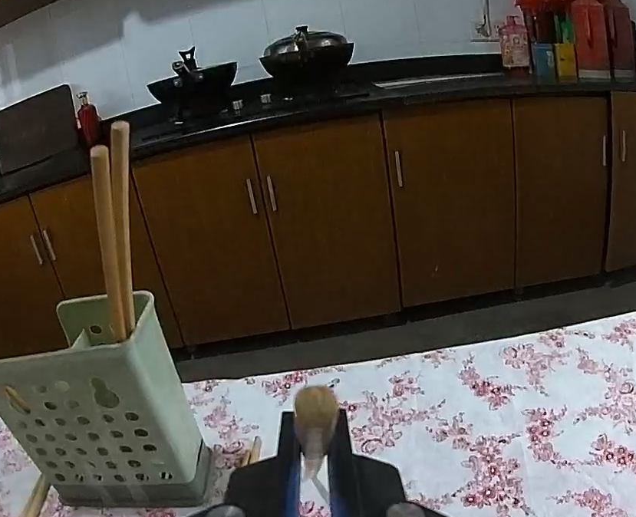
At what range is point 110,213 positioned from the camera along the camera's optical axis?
17.8 centimetres

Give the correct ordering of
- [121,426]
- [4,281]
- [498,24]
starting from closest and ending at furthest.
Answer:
[121,426] < [4,281] < [498,24]

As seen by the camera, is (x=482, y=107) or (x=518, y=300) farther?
(x=518, y=300)

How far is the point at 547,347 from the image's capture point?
1.314 ft

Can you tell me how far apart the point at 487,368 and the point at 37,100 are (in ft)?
6.73

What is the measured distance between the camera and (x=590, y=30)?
54.73 inches

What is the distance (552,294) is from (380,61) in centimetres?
113.0

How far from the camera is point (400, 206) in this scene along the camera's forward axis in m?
1.44

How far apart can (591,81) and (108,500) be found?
1.72 metres

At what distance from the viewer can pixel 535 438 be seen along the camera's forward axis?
30.3cm

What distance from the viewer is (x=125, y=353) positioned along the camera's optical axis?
0.23 metres

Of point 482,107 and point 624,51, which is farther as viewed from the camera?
point 624,51

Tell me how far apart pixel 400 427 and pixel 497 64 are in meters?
1.87

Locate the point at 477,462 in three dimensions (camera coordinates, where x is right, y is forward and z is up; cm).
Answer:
(11.2, 29.3, -14.0)

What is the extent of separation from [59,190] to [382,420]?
1367 millimetres

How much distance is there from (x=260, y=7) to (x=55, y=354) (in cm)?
180.5

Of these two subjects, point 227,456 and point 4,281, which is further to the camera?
point 4,281

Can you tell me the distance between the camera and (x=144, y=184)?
1.36 meters

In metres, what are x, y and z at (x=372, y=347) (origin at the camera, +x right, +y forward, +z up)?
(0.180, 1.527, -0.290)

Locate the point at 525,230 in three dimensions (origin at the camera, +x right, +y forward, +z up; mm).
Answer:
(699, 1491, 107)

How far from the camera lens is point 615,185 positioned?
1.42 m

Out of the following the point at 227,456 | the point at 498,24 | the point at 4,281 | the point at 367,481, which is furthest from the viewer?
the point at 498,24

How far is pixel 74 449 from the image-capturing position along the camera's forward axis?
0.27 m
